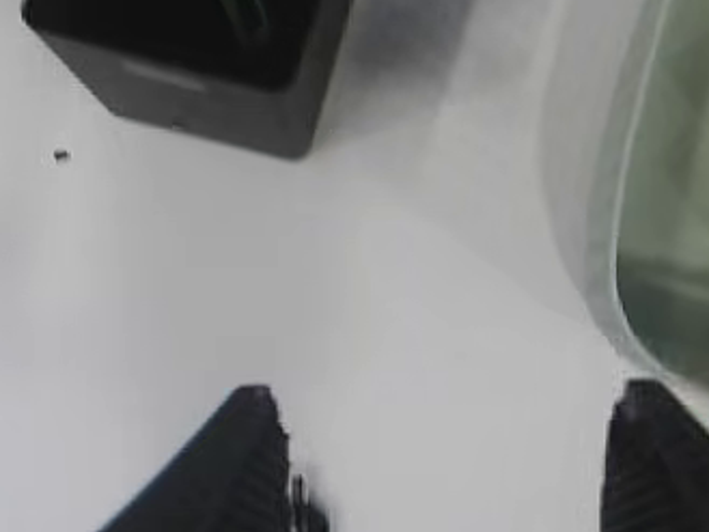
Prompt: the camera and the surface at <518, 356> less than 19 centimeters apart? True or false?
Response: false

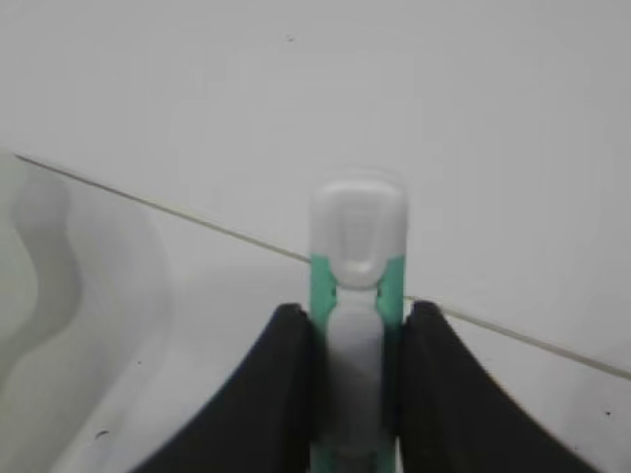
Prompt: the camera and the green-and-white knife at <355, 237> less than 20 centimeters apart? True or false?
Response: true

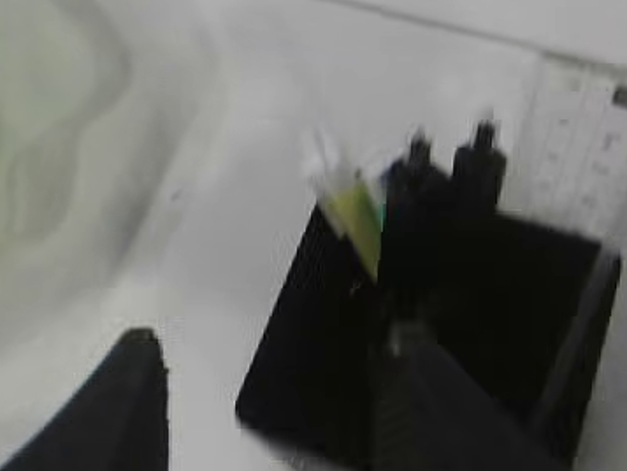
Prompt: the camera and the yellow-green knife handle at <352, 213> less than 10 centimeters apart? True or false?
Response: false

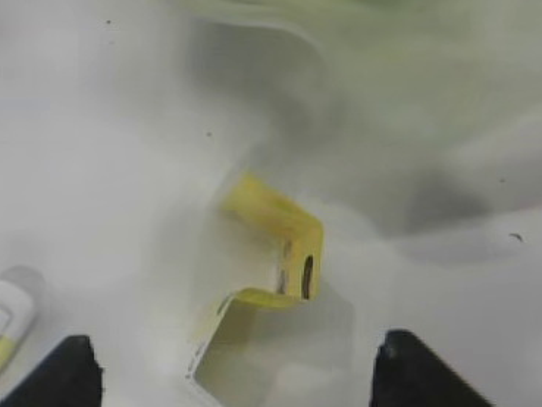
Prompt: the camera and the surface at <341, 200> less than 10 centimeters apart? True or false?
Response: false

